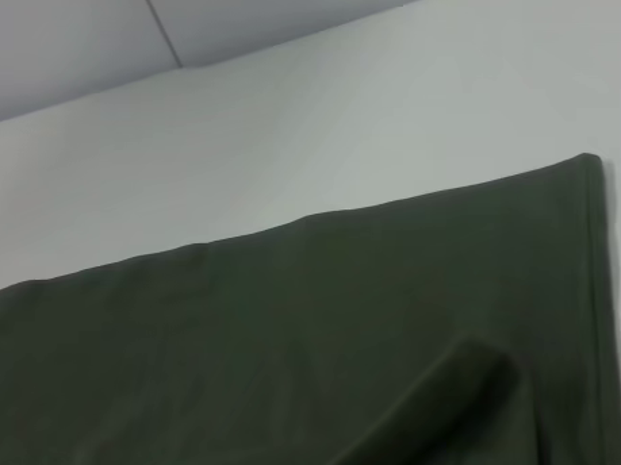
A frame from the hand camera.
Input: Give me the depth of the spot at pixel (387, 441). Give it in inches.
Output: roughly 13.0 inches
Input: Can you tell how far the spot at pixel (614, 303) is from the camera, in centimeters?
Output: roughly 39.3 centimeters
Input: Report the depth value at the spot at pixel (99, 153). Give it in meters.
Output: roughly 0.835 meters
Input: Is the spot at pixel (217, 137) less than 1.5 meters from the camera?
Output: yes
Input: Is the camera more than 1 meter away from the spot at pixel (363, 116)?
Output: no
